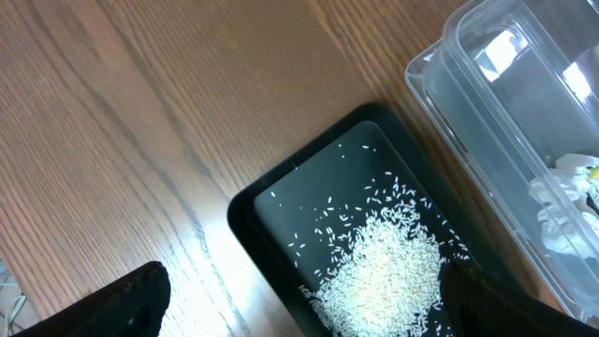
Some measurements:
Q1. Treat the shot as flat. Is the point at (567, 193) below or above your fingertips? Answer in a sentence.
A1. The point at (567, 193) appears above the fingertips in the shot.

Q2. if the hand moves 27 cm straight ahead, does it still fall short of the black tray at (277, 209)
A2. no

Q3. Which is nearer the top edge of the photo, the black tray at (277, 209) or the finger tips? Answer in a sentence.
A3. The black tray at (277, 209) is closer to the top edge than the finger tips.

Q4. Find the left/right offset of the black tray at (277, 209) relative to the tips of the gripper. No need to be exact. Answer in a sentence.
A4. The lateral shift required before the jaws line up with the black tray at (277, 209) is 1 in left.

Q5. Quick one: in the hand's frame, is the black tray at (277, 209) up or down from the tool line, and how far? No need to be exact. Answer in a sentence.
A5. The up/down offset of the black tray at (277, 209) from the tool axis, in the gripper's own frame, is 4 in down.

